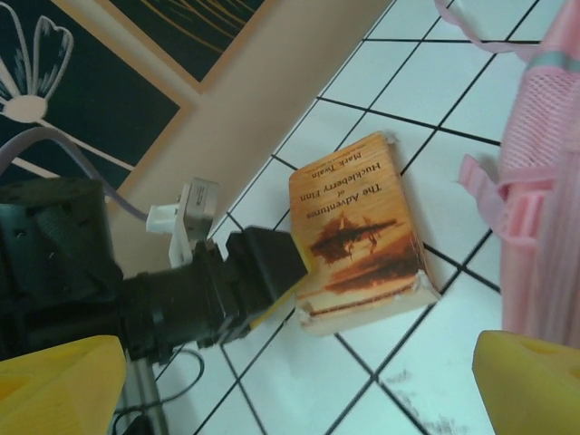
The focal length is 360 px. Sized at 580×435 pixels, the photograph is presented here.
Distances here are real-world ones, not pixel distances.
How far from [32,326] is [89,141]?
1.093 feet

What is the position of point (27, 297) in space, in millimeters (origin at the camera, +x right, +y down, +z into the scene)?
(-134, 39, 181)

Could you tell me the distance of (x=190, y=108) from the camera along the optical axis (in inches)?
19.44

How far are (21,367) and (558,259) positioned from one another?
0.202 m

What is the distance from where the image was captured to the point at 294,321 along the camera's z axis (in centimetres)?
32.7

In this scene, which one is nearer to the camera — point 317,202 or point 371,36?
point 317,202

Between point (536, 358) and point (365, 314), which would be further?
point (365, 314)

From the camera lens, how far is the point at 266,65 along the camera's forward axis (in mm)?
513

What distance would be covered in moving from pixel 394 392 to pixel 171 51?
0.455 metres

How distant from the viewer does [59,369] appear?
0.072m

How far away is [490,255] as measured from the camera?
0.244 m

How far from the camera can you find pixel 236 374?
13.39 inches

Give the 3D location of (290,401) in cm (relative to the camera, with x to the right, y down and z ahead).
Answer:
(0.1, 14.7, 29.0)

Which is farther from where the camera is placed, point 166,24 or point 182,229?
point 166,24

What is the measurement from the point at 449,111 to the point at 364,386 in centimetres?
25.0

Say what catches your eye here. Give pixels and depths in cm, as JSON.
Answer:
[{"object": "book", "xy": [358, 231], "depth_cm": 30.0}]

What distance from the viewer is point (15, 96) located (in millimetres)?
399

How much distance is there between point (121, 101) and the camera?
1.482ft
